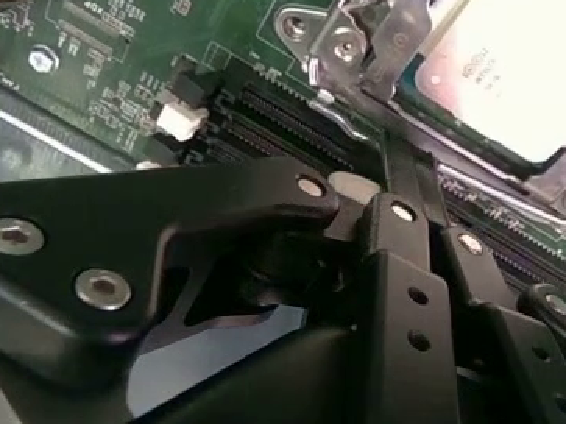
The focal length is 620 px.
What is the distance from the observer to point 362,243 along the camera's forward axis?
4.24 inches

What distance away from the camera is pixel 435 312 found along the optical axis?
8.9cm

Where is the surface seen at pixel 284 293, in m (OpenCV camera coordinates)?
(0.001, 0.015, 0.111)

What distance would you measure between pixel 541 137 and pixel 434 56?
32 millimetres

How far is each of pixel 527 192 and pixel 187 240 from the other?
10.1 cm

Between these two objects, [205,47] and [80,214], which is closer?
[80,214]

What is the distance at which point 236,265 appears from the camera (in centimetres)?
10.7

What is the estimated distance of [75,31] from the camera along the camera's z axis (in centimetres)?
16.3

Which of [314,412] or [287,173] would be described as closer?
[314,412]

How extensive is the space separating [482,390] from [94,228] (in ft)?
0.19

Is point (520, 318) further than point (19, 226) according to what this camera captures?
Yes

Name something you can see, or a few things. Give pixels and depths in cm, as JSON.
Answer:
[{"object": "processor socket", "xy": [371, 17], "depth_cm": 13.5}, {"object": "cpu", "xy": [551, 47], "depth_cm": 12.5}]

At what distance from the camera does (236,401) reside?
0.07m

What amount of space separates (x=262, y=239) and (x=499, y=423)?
47mm

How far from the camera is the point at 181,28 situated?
0.15 m

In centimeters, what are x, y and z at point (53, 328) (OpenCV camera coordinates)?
(-2.4, 1.2, 6.8)

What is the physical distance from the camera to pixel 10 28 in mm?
168

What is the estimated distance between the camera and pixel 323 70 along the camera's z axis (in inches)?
5.81
